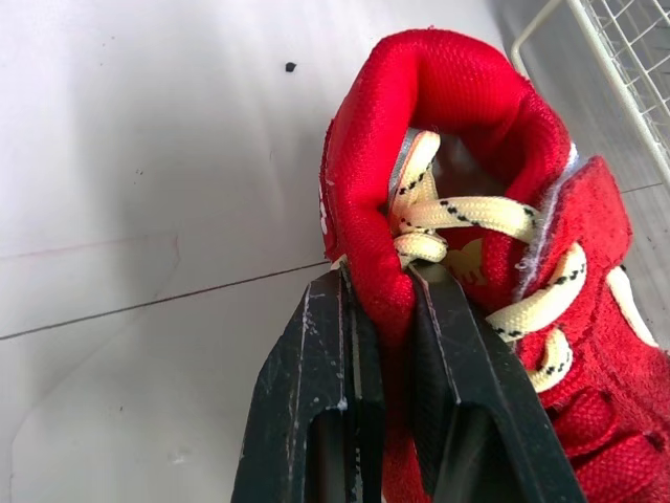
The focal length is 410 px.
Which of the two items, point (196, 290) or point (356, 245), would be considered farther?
point (196, 290)

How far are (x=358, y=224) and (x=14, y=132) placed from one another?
10.9 centimetres

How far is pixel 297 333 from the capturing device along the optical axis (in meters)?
0.067

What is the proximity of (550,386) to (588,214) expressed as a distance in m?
0.033

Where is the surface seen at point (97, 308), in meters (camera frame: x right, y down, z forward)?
(-0.065, 0.017, 0.110)

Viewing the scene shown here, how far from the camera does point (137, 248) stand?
0.119 metres

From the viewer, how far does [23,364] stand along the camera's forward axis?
0.101 meters

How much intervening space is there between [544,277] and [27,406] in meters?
0.119

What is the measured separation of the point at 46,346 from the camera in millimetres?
104

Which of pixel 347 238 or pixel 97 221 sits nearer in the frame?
pixel 347 238

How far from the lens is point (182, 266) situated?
12.1 centimetres

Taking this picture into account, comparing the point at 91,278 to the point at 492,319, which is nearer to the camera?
the point at 492,319

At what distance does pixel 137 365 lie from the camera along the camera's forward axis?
0.109 meters

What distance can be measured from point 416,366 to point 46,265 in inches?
3.96

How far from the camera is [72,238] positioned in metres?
0.114

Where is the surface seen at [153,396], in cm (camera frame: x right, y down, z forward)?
(-4.8, 3.9, 10.7)

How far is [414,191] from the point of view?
0.087m

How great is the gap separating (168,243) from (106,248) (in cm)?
1.6

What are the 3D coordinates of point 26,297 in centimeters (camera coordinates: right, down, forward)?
(-8.1, 1.3, 10.5)

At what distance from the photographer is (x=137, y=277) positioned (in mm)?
116

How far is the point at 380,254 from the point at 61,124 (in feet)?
0.361
